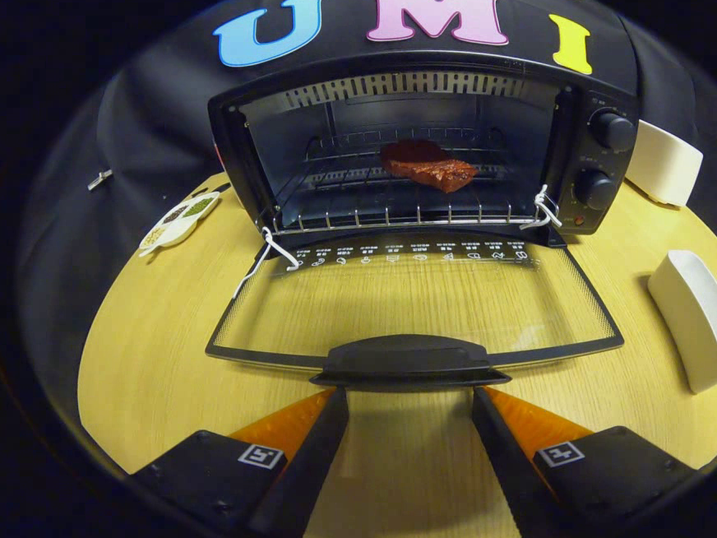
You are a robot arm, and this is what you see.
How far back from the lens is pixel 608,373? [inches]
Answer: 4.4 in
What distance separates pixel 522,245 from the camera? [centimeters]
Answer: 22.3 cm
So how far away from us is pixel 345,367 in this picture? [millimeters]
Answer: 140 mm
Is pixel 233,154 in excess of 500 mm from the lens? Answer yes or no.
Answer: no
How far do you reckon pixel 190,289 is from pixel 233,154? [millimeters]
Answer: 179 mm
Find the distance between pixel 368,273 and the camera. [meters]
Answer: 0.231 m
